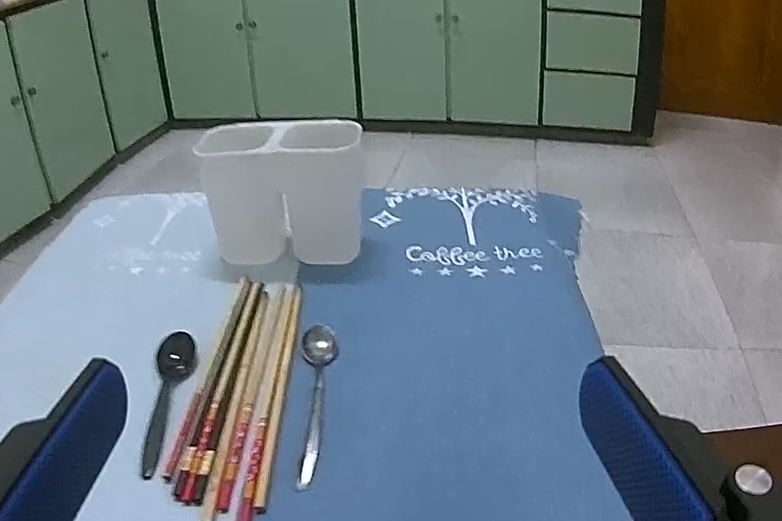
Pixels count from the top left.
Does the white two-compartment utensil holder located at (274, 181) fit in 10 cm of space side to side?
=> no
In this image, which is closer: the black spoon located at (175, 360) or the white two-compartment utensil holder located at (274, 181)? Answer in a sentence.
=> The black spoon is nearer the lens.
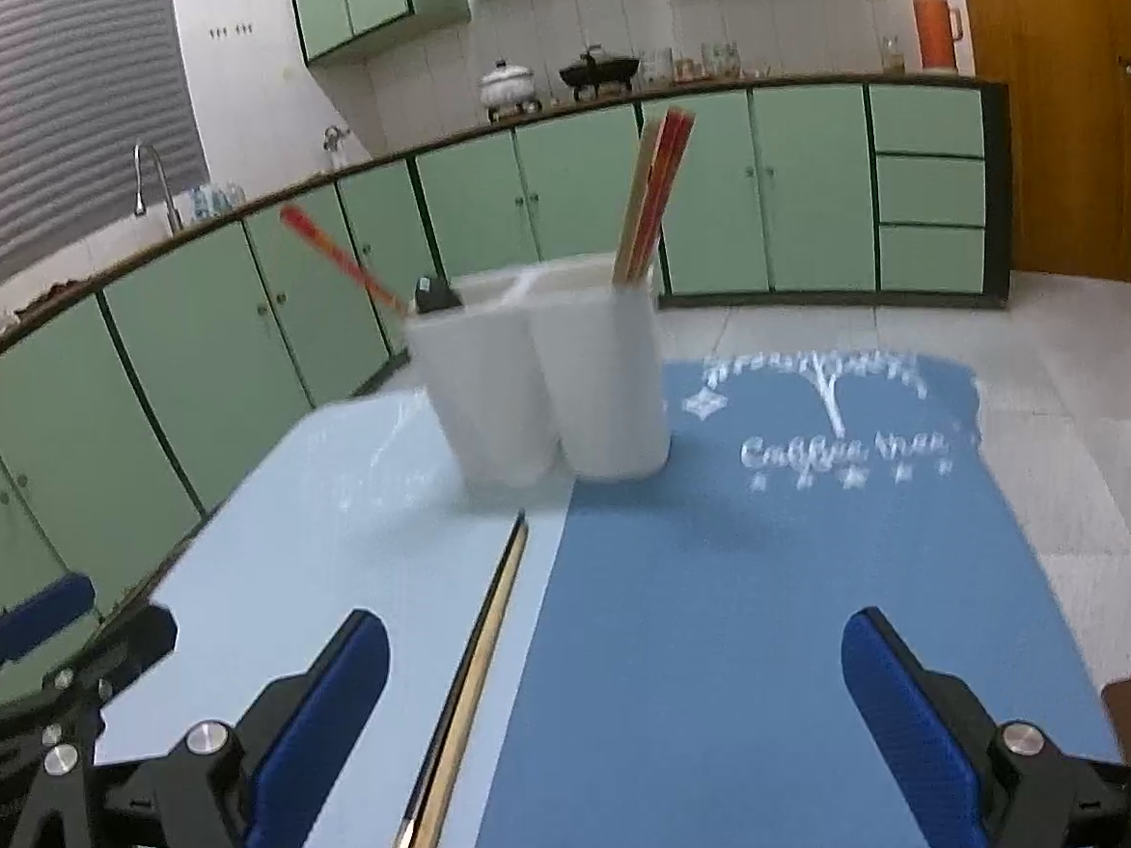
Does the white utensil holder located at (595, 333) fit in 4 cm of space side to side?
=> no
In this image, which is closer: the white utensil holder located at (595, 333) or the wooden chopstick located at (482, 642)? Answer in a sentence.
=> The wooden chopstick is nearer the lens.
